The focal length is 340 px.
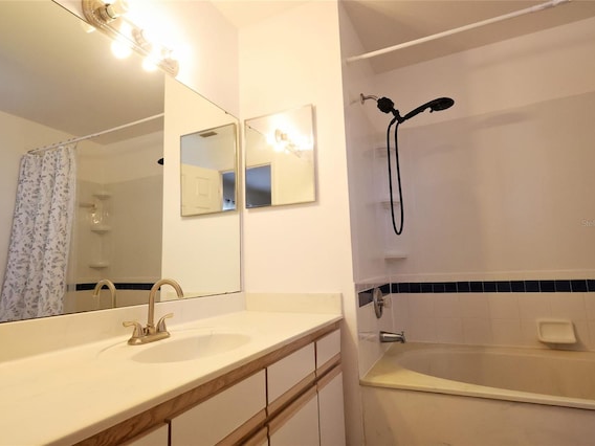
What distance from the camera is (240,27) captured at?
2.00 m

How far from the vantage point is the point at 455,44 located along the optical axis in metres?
2.27

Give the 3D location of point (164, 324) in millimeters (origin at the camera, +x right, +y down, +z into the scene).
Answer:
(-491, 374, 1236)

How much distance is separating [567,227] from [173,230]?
2211 millimetres

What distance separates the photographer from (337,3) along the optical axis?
1.76 m

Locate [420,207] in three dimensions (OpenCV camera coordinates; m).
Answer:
(0.85, -0.11, 2.39)

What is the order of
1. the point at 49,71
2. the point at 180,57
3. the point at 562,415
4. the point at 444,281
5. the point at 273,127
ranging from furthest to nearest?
the point at 444,281
the point at 273,127
the point at 180,57
the point at 562,415
the point at 49,71

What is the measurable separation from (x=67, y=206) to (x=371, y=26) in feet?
6.21

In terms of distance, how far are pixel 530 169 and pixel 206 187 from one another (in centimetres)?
196

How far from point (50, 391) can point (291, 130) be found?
1481 mm

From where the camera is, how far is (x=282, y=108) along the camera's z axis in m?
1.84

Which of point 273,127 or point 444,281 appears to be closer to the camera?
point 273,127

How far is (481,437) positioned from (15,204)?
5.95ft

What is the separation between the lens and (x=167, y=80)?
58.0 inches

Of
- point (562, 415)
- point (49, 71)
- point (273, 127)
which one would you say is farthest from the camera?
point (273, 127)

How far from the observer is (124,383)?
2.23 ft

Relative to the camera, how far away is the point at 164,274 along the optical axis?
1.40 m

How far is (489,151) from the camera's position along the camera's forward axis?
2.25m

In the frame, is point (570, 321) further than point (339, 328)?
Yes

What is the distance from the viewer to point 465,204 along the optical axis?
7.50ft

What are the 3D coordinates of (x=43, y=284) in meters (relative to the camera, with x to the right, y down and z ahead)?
(-0.75, 0.18, 0.97)

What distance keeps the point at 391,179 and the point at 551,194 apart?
0.93m

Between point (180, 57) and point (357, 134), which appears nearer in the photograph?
point (180, 57)
